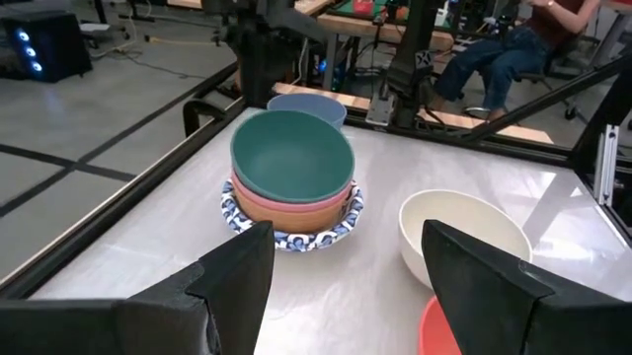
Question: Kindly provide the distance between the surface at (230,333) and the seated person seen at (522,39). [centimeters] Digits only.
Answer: 251.1

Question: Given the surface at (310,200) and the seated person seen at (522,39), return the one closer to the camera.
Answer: surface at (310,200)

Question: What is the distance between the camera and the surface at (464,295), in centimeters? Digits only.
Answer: 8.0

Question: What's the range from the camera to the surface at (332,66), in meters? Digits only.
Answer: 2.335

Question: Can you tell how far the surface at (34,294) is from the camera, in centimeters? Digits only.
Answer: 34.4

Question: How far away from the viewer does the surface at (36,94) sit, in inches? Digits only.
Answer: 113.0

